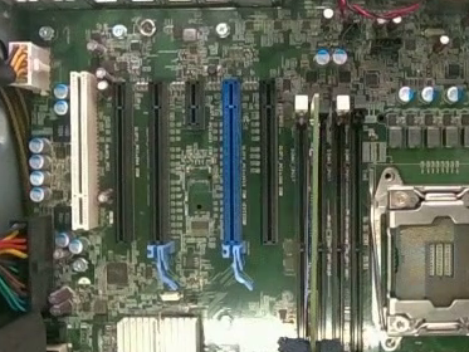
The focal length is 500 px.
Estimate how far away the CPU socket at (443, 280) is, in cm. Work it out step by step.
Real size ~ 8.4 cm
Edge pixels: (443, 185), (443, 335)
Apparent size = 335 - 185 = 150 px
Distance from the camera = focal length * real size / apparent size = 500 * 8.4 / 150 = 28.0 cm
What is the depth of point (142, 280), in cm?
28.5
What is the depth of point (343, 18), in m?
0.26
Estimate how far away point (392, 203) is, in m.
0.28
